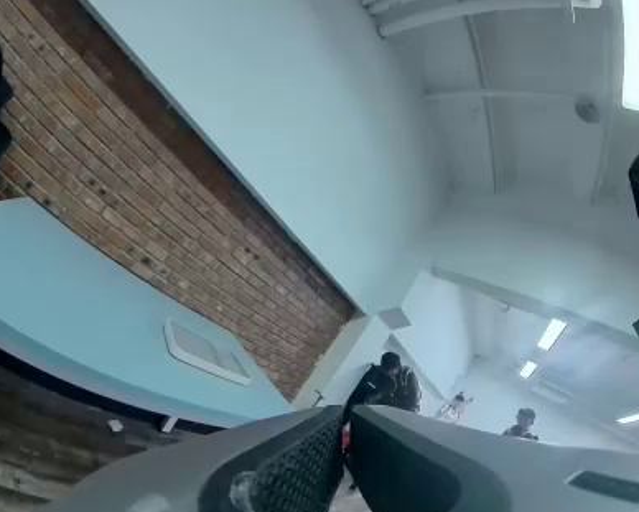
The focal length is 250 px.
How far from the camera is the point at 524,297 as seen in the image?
1.50 metres

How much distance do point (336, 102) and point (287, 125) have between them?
1.232 feet

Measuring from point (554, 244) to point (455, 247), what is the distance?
0.85 m

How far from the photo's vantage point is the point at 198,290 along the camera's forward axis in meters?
1.26

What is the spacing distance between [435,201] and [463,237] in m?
0.49

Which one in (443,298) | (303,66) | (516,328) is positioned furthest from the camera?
(516,328)

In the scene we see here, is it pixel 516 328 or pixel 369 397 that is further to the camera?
pixel 516 328

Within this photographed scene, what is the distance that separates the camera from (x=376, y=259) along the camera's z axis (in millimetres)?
1957

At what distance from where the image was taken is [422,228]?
90.18 inches

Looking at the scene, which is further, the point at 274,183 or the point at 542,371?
the point at 542,371

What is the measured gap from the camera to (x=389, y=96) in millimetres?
1602

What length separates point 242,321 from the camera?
1470mm

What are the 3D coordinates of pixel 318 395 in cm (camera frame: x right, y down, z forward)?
(-1.9, 113.2, 183.0)

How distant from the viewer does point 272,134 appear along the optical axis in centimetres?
119.0

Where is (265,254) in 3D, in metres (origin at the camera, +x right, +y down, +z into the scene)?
(-0.319, -0.012, 1.482)

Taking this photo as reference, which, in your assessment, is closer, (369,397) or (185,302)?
(185,302)

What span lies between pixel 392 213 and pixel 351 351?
1.19m

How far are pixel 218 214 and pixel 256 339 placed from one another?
82.7 centimetres

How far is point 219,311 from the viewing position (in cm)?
135.9

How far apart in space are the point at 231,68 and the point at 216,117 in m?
0.24

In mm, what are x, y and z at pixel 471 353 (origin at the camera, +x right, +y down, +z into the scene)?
(3884, 2429, 5380)

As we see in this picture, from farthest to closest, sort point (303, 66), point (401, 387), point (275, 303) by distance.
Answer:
point (401, 387) > point (275, 303) > point (303, 66)

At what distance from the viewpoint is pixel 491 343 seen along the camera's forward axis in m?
4.47
